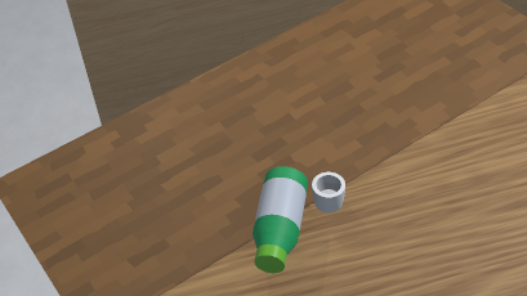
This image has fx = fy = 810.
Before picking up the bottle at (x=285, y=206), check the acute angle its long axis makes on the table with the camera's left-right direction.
80°
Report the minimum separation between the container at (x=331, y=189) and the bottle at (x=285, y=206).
5 mm
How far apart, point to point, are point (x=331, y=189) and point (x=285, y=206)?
79 mm
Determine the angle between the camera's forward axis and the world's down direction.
42°
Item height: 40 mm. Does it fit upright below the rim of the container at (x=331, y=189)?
no
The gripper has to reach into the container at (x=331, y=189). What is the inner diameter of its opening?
26 mm
